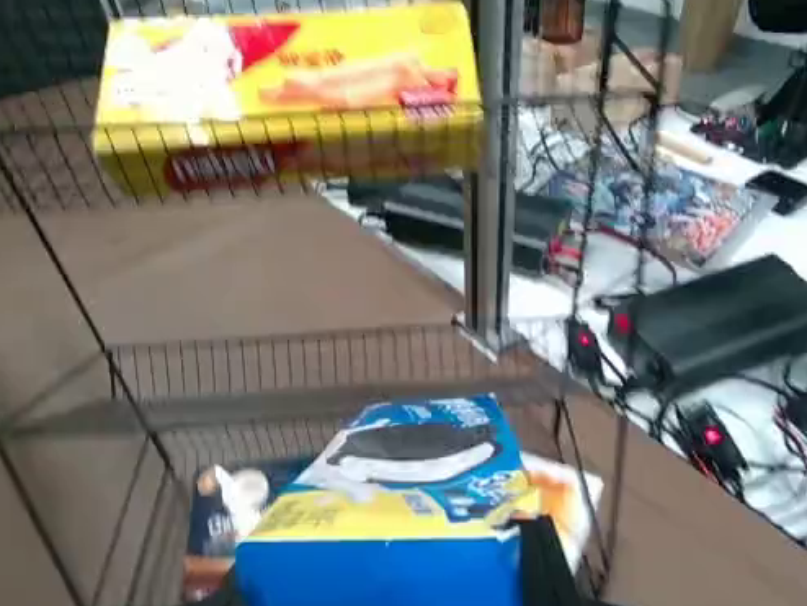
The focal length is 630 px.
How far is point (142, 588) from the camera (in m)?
0.55
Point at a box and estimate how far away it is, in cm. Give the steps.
Position in the image: (218, 102)
Endpoints: (96, 110), (478, 88)
Size in pixels = sqrt((478 - 96)^2 + (110 - 88)^2) = 383 px
Physical size: about 19.6 cm
Distance = focal length * physical size / size in pixels = 630 * 19.6 / 383 = 32.2 cm
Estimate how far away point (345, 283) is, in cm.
85.7
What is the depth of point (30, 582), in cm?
55.4
